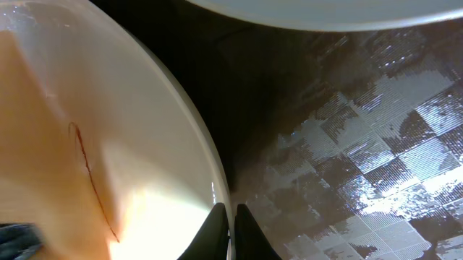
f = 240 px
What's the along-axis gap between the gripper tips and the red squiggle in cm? 2.6
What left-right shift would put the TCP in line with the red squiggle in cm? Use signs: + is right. -7.2
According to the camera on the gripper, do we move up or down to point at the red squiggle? up
